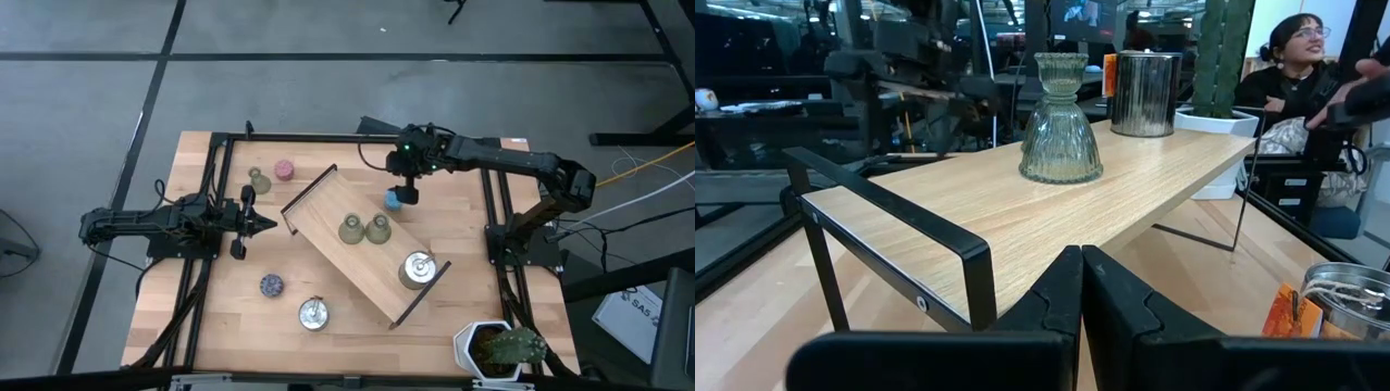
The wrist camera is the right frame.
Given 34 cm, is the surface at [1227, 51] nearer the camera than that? no
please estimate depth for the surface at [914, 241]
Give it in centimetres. 17.9 cm
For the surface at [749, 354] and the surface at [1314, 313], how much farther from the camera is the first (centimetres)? 6.5 cm
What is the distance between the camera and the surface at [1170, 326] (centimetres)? 6.0 cm
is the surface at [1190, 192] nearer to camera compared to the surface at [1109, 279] no
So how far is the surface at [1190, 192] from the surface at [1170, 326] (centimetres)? 21.8 cm
